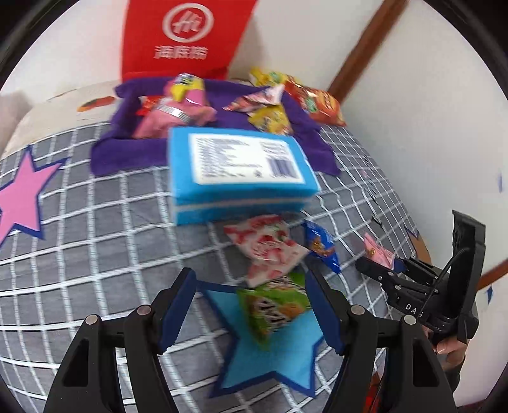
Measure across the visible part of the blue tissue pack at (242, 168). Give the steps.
Actual size: about 9.8 cm
Edge pixels: (238, 129), (247, 217)
Size in the image = sqrt((247 - 238)^2 + (217 - 129)^2) = 88 px
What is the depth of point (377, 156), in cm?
56.0
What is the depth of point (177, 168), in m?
0.153
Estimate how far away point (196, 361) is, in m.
0.129
